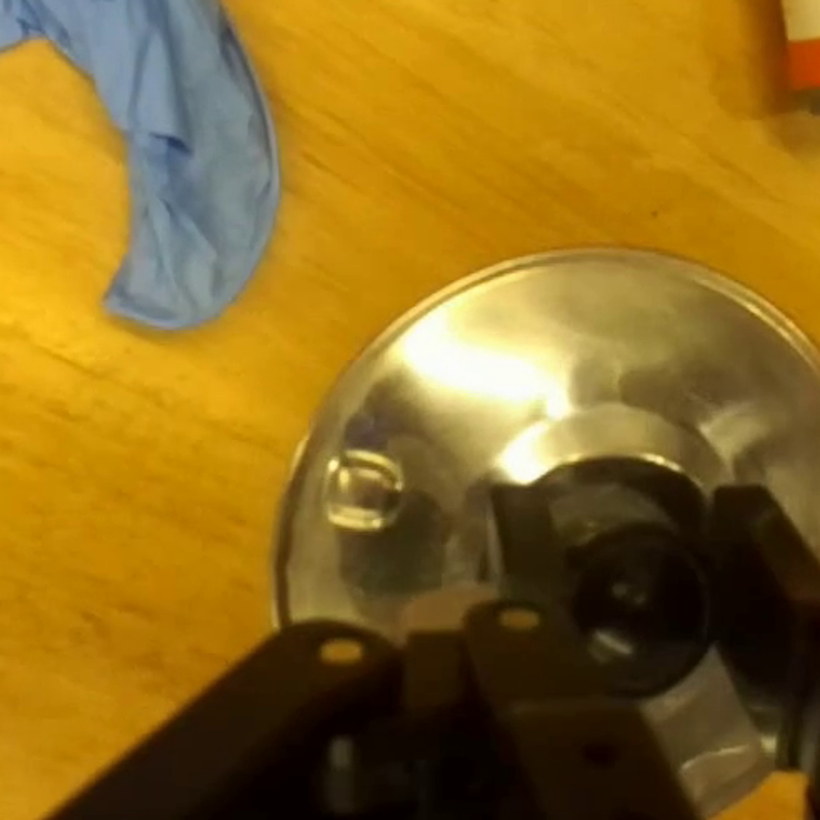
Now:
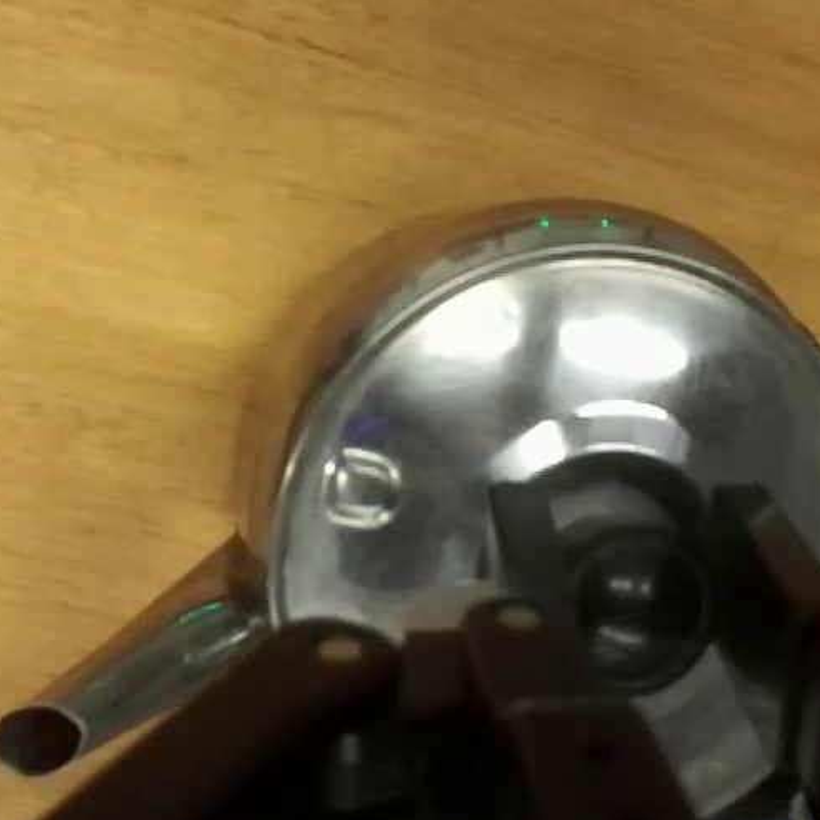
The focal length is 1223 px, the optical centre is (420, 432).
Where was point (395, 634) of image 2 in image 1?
moved
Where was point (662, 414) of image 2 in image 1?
moved
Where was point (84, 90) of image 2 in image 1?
out of view
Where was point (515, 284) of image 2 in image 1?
moved
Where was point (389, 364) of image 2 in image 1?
moved
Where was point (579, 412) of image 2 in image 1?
moved
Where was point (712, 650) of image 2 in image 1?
moved
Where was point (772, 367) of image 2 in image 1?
moved
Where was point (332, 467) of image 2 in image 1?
moved
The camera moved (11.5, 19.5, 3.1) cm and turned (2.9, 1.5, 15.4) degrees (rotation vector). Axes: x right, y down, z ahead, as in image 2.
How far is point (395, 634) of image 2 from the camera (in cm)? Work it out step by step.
Same point in image 1: it moved, so can't triangulate
Depth by eye: about 17.7 cm
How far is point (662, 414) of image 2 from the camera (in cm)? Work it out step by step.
Same point in image 1: it moved, so can't triangulate
Depth by eye: about 17.4 cm
